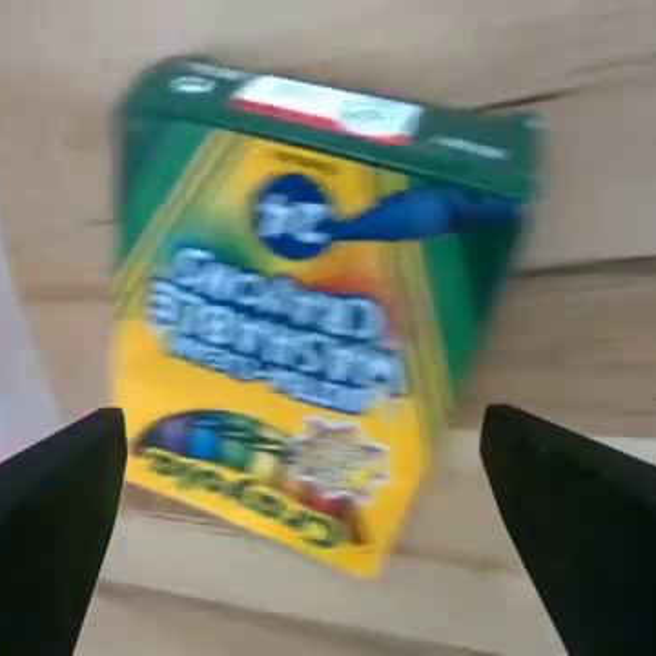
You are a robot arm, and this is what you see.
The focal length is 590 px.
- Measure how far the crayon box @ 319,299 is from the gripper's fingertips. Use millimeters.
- 24 mm
